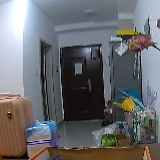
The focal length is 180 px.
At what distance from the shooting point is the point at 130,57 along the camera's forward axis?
3.077 metres

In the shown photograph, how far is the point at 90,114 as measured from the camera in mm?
4921

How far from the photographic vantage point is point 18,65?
2905 millimetres

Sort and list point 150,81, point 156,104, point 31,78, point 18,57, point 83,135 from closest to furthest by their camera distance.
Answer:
point 156,104, point 150,81, point 18,57, point 31,78, point 83,135

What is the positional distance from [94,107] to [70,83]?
0.952m

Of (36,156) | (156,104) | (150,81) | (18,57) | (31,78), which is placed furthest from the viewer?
(31,78)

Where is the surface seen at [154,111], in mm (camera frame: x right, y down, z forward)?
(884, 364, 1988)

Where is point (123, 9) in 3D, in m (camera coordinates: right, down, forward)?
(0.837, -1.512, 3.502)

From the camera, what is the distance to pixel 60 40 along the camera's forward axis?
509.5 cm

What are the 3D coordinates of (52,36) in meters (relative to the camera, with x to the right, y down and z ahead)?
(-0.750, -1.150, 4.609)

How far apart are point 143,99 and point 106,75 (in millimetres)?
2109

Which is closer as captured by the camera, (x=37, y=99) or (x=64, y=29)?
(x=37, y=99)

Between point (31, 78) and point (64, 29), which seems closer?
point (31, 78)

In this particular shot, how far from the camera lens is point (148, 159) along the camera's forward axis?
15.04 inches

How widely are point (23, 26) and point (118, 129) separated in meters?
2.395

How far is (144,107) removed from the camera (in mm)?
2229

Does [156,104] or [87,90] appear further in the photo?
[87,90]

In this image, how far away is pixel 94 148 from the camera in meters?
0.512

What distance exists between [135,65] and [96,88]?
1.985 m

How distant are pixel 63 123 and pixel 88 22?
285.0 cm

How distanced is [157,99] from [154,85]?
0.248 metres

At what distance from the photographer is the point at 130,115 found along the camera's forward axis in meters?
2.559

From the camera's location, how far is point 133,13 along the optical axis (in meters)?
3.621
